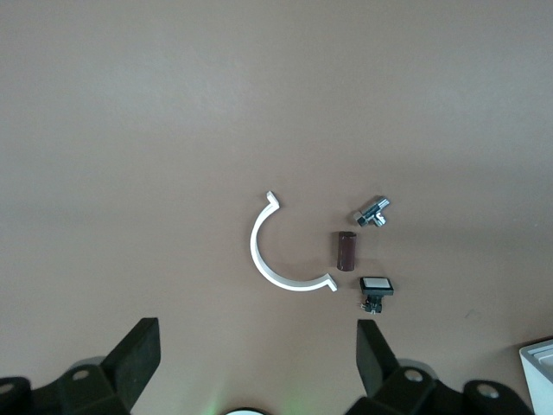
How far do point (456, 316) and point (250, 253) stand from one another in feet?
1.26

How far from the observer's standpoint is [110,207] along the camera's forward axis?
581 mm

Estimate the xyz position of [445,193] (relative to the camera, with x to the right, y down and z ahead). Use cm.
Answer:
(26.9, -2.9, 53.9)

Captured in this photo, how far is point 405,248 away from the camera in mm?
565

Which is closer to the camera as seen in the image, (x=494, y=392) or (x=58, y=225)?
(x=494, y=392)

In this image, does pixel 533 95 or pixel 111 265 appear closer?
pixel 533 95

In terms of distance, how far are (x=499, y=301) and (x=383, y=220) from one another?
0.26 meters

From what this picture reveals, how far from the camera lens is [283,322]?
615 millimetres

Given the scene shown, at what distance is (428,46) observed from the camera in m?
0.49

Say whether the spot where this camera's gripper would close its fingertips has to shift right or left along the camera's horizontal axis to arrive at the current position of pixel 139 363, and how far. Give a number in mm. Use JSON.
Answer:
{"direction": "left", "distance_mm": 44}

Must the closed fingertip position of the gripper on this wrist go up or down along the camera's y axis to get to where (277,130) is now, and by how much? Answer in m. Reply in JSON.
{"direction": "up", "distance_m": 0.189}

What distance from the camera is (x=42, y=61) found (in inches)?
20.74

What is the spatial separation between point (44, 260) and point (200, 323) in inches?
12.29

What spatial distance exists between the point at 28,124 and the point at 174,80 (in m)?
0.26

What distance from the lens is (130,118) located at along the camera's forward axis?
54.1 cm

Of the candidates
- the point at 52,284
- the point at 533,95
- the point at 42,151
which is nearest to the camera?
the point at 533,95

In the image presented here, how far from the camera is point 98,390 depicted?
97mm

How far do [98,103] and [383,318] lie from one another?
1.991 feet

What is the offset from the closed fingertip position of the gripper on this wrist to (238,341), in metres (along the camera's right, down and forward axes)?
(-0.066, 0.183, 0.467)

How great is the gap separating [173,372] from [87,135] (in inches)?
18.50

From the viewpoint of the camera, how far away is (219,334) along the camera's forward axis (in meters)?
0.63

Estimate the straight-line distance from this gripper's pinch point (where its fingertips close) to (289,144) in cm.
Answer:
40.9

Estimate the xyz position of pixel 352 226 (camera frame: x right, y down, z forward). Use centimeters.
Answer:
(12.2, 2.6, 56.2)

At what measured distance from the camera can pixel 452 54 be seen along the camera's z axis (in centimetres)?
48.8

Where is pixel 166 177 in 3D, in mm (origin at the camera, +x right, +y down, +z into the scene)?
(-190, -56, 562)

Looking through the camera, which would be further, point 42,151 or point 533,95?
point 42,151

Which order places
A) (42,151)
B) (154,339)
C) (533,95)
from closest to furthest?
(154,339)
(533,95)
(42,151)
